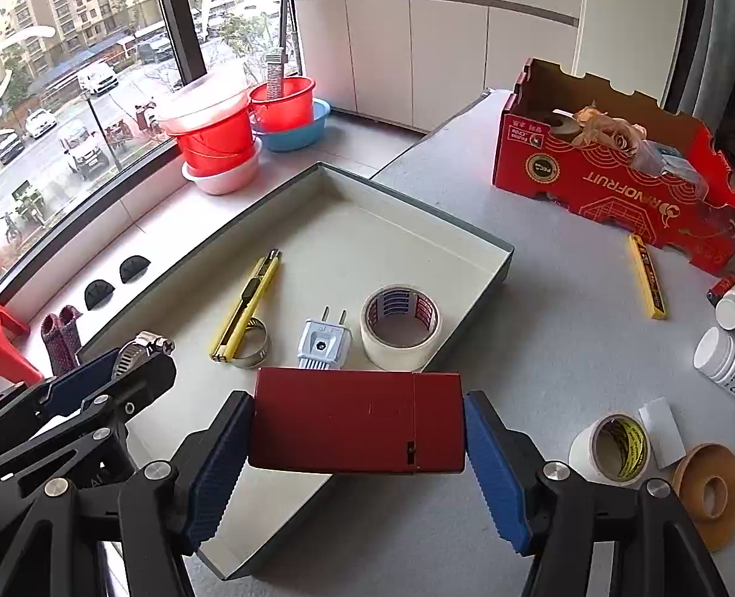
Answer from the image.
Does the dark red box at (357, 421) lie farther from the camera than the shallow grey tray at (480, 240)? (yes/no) No.
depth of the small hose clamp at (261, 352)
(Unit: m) About 0.243 m.
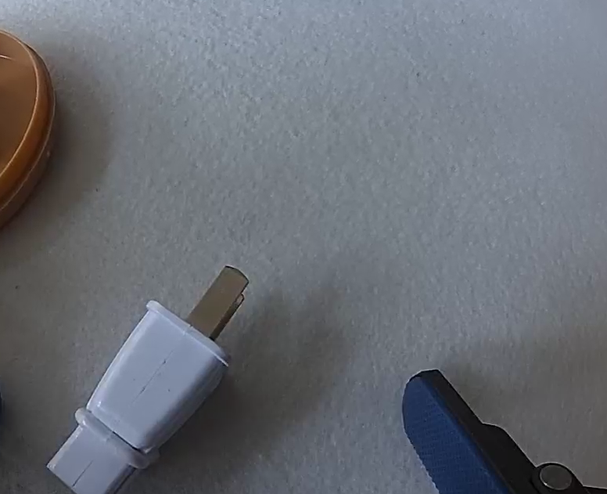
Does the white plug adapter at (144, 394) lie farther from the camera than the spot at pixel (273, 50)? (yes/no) No.
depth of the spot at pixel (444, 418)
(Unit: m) About 0.095 m.
